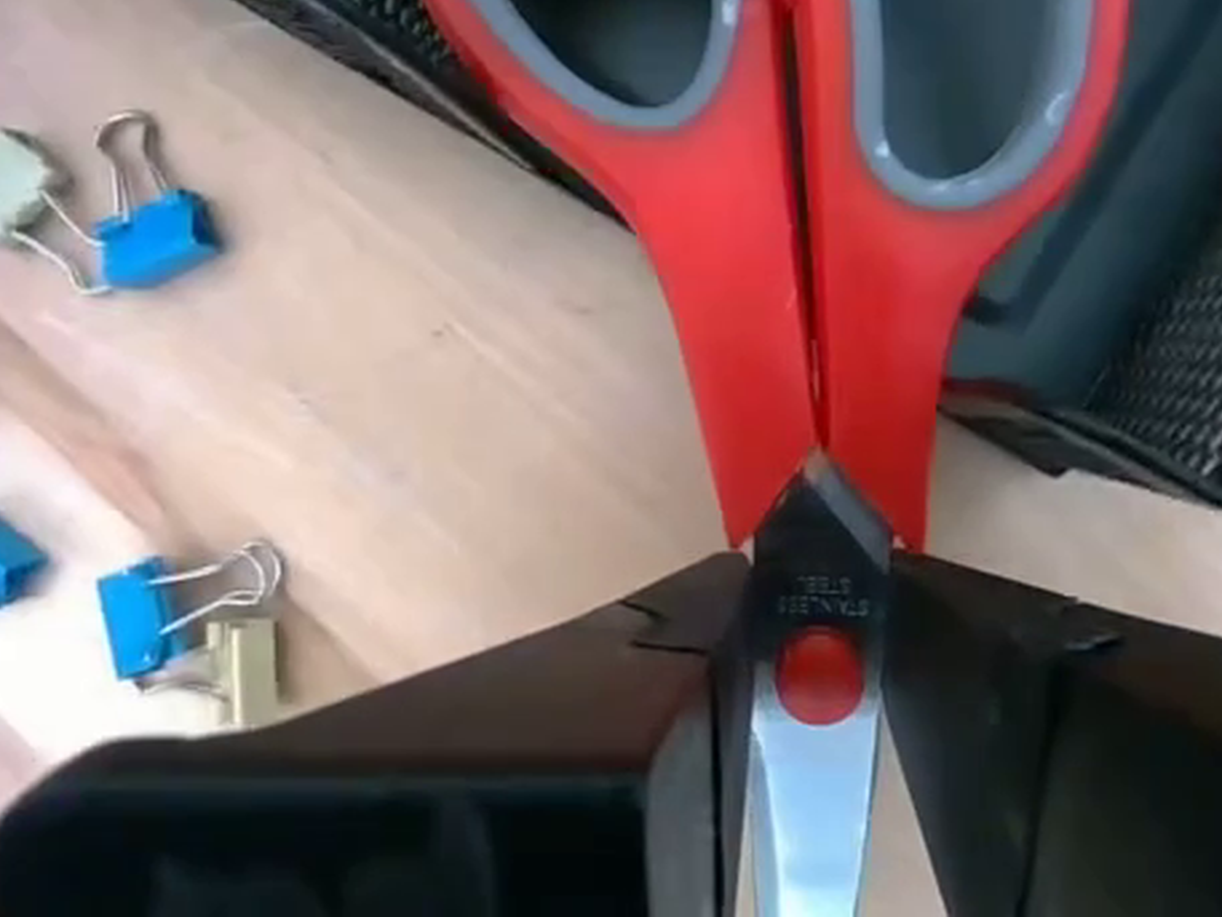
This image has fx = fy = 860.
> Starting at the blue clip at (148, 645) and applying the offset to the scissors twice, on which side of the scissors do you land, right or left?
right
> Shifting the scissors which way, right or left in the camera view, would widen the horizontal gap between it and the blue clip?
right
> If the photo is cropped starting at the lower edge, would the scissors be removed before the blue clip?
no
